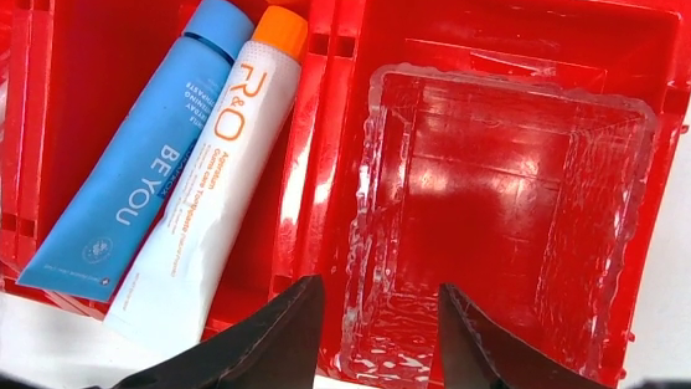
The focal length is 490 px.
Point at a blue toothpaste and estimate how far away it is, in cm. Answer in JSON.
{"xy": [83, 257], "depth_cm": 21.3}
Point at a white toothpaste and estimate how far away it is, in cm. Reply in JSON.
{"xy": [164, 298], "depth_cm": 22.5}
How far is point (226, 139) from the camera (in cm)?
21.8
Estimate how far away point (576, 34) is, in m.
0.190
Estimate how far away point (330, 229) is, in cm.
18.2
